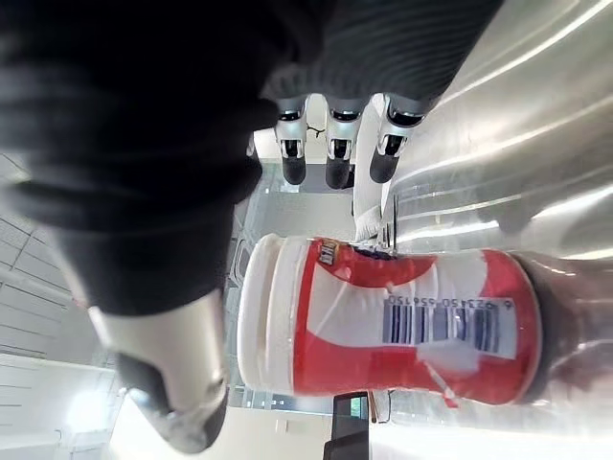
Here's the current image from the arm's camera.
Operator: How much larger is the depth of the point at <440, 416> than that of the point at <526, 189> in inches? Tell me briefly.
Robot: The gap is 2.5 in.
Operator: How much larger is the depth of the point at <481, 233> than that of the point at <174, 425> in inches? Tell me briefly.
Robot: The gap is 2.3 in.
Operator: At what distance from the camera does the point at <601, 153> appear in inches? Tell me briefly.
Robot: 3.2 in, roughly.
